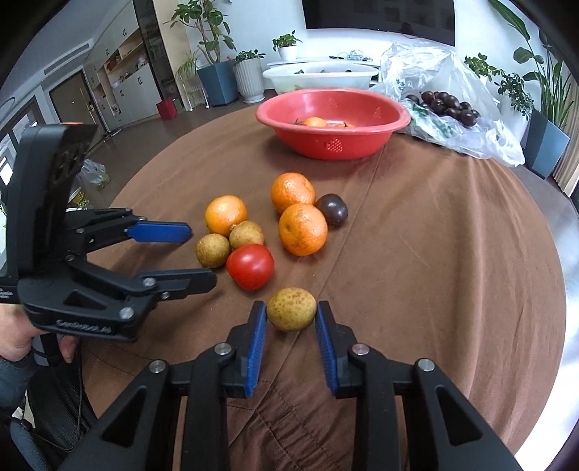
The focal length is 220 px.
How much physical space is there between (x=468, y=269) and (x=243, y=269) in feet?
0.560

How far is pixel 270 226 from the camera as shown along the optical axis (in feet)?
0.637

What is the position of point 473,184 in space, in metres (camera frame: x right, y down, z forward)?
(0.226, -0.082, 0.194)

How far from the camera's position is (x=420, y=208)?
0.604 ft

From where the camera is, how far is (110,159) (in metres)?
1.938

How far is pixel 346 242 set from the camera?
0.567ft

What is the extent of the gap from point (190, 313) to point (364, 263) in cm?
13.7

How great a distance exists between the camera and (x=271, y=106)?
0.259m

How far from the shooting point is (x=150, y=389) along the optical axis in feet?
0.164

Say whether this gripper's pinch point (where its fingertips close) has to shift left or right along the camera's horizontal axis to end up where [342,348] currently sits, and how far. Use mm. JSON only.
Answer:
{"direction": "right", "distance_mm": 19}

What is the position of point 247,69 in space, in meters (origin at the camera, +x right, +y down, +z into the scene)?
(-0.419, -1.786, 1.603)

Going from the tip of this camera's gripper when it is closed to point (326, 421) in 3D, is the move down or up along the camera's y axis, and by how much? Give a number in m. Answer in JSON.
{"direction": "down", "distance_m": 0.062}

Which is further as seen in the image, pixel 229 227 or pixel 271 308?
pixel 229 227

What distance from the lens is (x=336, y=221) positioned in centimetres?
17.5

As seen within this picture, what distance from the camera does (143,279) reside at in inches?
4.13

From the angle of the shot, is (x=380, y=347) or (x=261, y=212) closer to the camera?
(x=380, y=347)

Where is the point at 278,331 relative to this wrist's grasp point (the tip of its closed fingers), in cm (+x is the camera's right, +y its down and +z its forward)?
(-0.9, 1.6, 0.9)

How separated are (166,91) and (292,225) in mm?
3508

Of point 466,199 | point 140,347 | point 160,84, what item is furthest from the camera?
point 160,84

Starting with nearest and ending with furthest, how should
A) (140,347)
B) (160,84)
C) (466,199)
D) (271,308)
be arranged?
1. (271,308)
2. (140,347)
3. (466,199)
4. (160,84)

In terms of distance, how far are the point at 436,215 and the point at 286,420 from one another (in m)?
0.209

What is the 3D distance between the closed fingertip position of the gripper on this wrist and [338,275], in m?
0.048

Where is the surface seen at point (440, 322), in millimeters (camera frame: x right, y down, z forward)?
(104, 49, 121)

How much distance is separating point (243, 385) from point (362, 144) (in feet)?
0.759

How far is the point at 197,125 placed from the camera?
5.878 ft

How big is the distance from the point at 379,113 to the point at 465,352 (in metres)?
0.313
